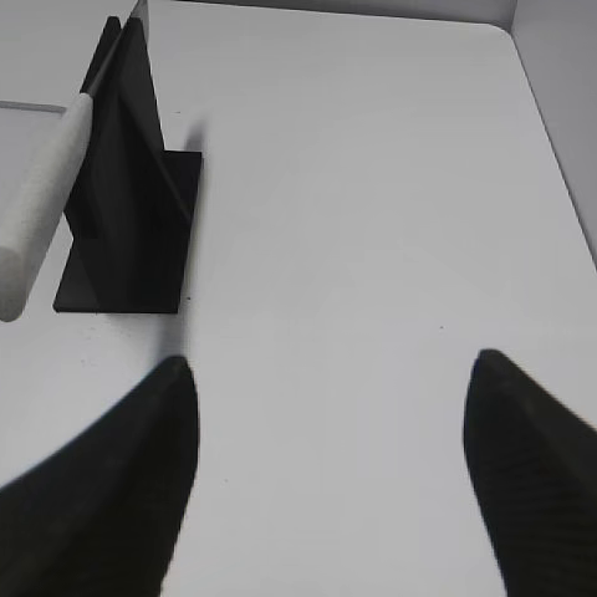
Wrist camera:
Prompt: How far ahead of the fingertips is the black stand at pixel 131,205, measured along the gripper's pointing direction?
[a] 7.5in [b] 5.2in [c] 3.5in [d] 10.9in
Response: [d]

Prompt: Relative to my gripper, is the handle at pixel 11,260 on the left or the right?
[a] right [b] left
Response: [b]

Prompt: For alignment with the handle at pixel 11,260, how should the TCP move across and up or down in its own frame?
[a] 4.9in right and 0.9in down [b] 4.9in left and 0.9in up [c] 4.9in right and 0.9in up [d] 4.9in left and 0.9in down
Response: [d]

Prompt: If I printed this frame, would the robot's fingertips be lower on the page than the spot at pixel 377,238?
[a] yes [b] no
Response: [a]

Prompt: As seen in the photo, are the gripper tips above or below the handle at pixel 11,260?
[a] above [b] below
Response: [b]

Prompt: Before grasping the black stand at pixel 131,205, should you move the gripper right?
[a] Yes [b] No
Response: [b]

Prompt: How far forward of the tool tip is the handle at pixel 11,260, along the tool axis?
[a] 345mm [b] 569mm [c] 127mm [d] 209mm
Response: [c]

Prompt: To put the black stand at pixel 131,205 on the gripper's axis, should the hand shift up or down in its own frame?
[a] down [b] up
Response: [a]

